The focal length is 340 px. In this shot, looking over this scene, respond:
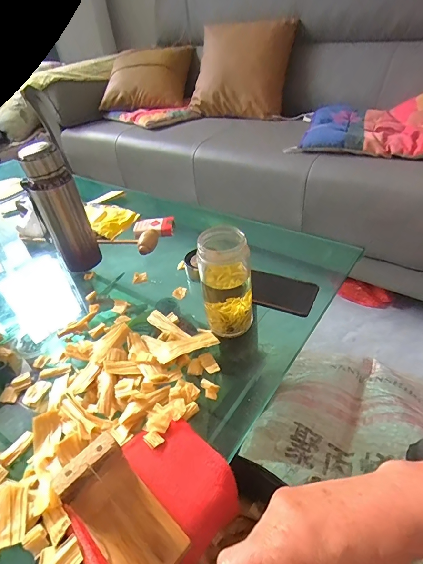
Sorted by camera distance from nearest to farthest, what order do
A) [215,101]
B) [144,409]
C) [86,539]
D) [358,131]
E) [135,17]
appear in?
[86,539] → [144,409] → [358,131] → [215,101] → [135,17]

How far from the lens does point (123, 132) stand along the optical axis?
4.188 ft

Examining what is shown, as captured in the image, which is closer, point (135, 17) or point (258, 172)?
point (258, 172)

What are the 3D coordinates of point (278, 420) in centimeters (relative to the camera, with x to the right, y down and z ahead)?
(13.4, 27.5, 67.2)

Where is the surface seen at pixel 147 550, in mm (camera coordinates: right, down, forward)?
(-56, 238, 299)

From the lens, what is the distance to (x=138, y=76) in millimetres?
1309

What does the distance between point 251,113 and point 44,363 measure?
3.615 ft

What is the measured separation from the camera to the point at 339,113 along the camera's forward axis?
1.089 m

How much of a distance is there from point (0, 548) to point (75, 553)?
2.92 inches

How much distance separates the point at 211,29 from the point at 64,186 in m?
1.019

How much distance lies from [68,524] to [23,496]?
0.062m

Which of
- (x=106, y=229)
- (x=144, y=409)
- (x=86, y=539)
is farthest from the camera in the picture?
(x=106, y=229)

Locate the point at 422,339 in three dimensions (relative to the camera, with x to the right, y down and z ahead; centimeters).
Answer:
(65.0, 17.7, 104.4)

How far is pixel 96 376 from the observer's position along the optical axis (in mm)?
455

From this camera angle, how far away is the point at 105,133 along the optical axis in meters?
1.300

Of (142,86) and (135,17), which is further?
(135,17)

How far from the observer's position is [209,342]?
47.7 centimetres

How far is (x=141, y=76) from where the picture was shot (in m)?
1.312

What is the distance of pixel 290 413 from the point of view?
685 mm

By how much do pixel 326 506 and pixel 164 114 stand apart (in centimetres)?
135.8

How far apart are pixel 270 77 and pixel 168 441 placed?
1.159m

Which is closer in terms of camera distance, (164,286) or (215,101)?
(164,286)

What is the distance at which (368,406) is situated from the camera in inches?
28.50
